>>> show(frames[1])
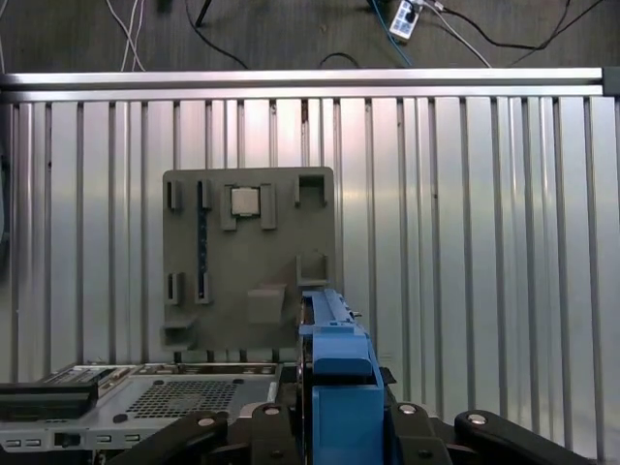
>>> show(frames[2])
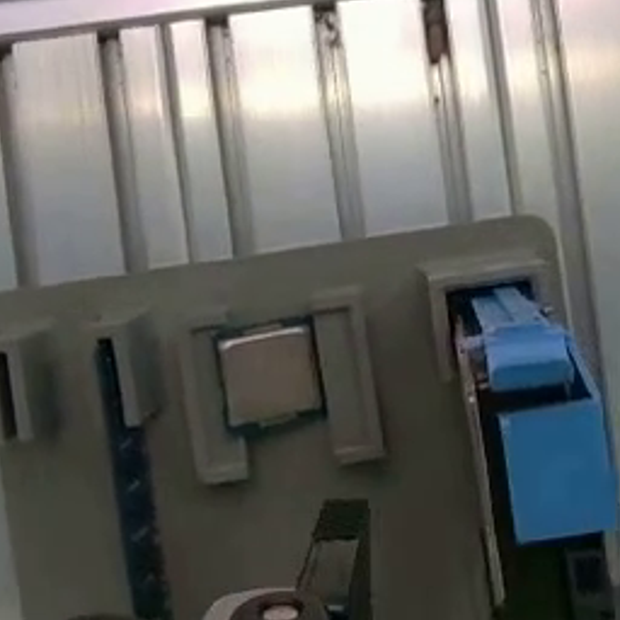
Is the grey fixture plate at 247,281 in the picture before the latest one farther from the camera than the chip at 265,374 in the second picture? yes
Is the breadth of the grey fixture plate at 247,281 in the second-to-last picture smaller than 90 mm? no
